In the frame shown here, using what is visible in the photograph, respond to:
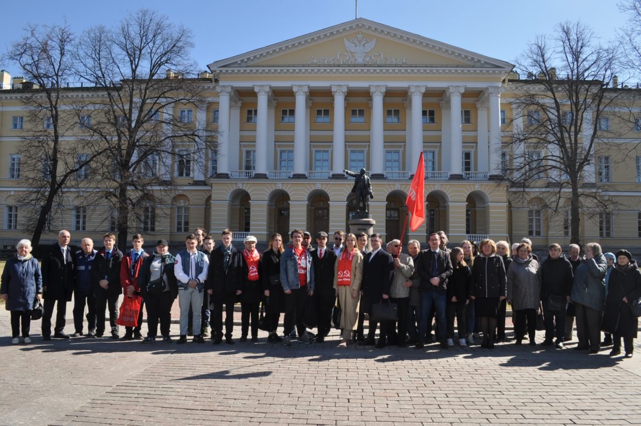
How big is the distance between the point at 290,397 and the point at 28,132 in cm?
4273

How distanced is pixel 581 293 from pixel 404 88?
30.6 meters

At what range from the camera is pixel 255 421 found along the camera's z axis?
203 inches

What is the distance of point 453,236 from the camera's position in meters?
35.7

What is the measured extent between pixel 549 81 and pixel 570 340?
2327 cm

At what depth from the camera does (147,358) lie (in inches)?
314

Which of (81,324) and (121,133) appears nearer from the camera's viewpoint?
(81,324)

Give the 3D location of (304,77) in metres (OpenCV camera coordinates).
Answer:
(-1.24, -10.78, 37.66)

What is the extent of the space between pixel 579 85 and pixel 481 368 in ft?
87.0

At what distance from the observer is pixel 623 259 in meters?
8.84

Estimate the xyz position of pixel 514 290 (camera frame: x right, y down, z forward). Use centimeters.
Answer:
(394, 157, 961)

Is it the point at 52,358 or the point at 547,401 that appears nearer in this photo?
the point at 547,401

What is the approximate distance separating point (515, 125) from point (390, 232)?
41.9 feet

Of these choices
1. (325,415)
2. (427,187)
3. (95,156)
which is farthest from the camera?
(427,187)

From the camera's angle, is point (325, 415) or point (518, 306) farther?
point (518, 306)

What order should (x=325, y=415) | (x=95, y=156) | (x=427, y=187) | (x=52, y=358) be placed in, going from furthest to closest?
(x=427, y=187), (x=95, y=156), (x=52, y=358), (x=325, y=415)

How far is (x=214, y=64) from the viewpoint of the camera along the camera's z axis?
122 feet

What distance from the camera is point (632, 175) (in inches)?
1577

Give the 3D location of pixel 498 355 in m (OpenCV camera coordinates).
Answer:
(3.24, 2.58, 8.60)

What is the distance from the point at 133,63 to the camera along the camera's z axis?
30.3 meters

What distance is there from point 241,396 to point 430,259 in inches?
183

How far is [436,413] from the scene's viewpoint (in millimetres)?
5504

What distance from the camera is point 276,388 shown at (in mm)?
6336
